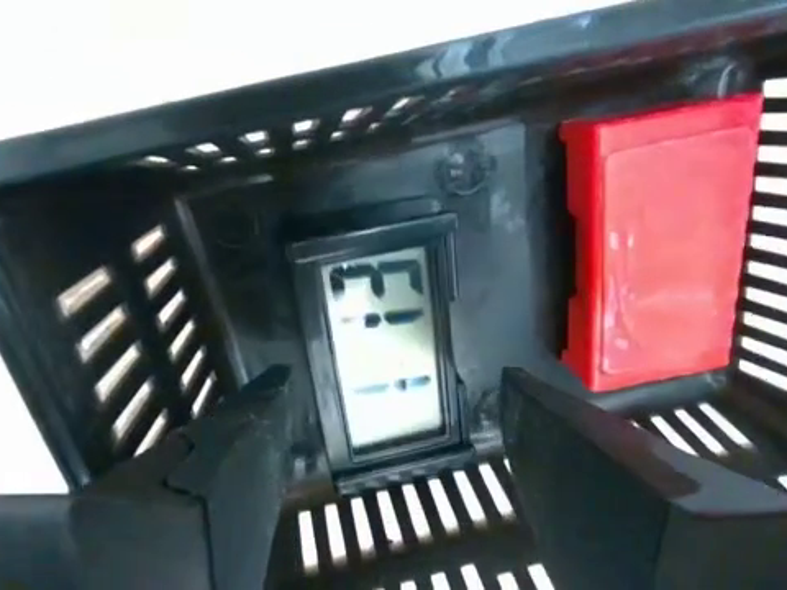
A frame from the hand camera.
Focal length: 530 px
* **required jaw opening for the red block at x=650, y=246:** 35mm
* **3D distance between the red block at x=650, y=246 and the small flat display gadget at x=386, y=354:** 61mm
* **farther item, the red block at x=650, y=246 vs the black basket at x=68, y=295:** the red block
